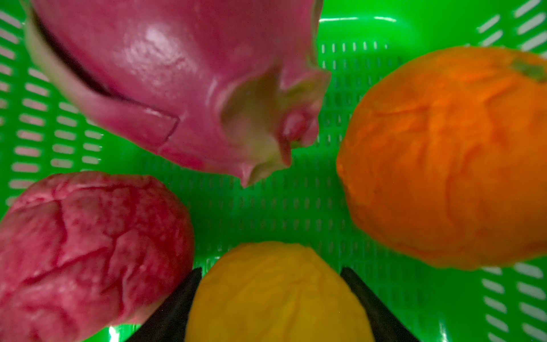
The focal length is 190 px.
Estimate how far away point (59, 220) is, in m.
0.063
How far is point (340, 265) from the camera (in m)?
0.111
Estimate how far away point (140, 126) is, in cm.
5.3
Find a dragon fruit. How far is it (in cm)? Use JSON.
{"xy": [200, 77], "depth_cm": 4.7}
